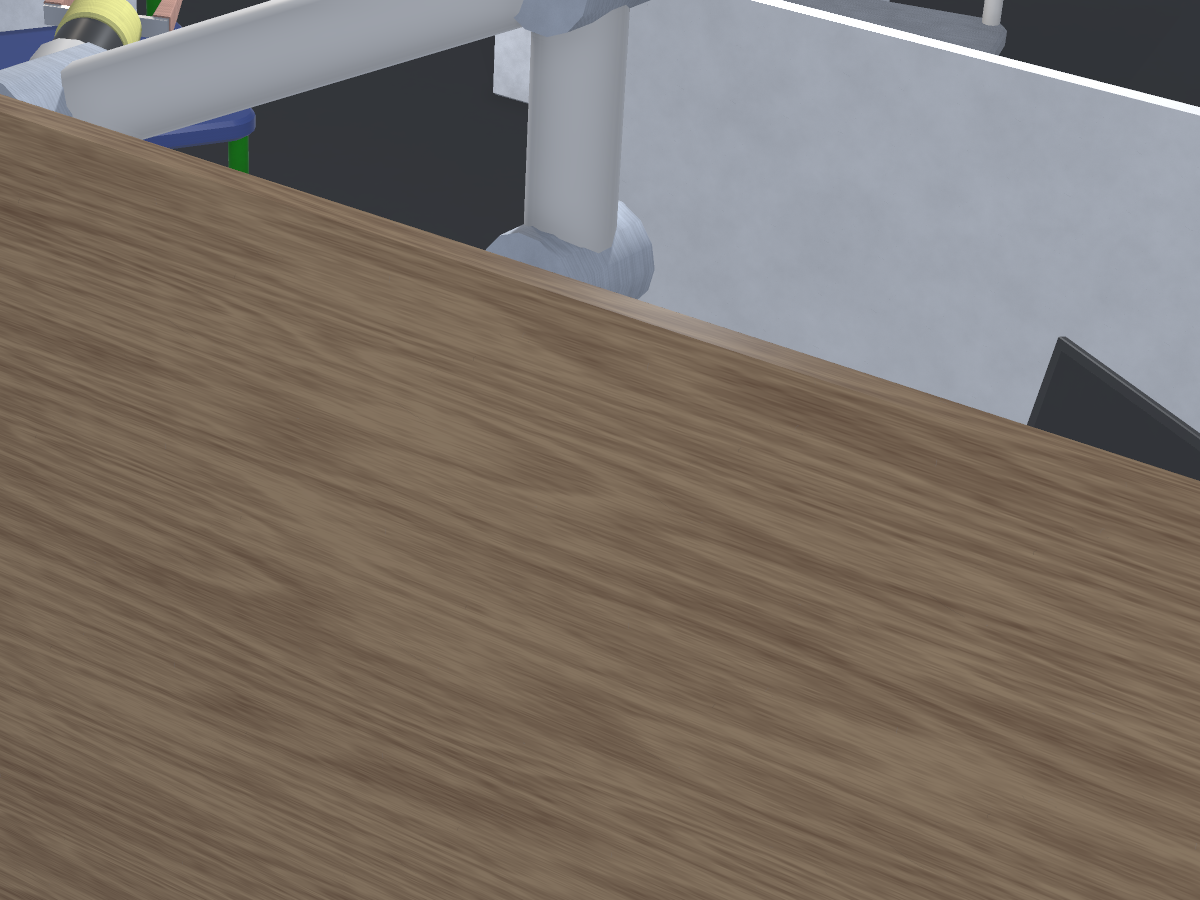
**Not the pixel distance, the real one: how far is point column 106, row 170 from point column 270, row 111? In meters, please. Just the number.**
3.10

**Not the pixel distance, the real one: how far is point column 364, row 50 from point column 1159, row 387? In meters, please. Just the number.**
0.91

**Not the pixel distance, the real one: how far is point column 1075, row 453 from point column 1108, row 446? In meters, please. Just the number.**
0.79

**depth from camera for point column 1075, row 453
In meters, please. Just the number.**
1.18

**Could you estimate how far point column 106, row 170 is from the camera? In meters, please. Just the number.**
1.43

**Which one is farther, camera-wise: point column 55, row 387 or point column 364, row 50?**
point column 364, row 50

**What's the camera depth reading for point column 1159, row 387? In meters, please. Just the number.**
2.43

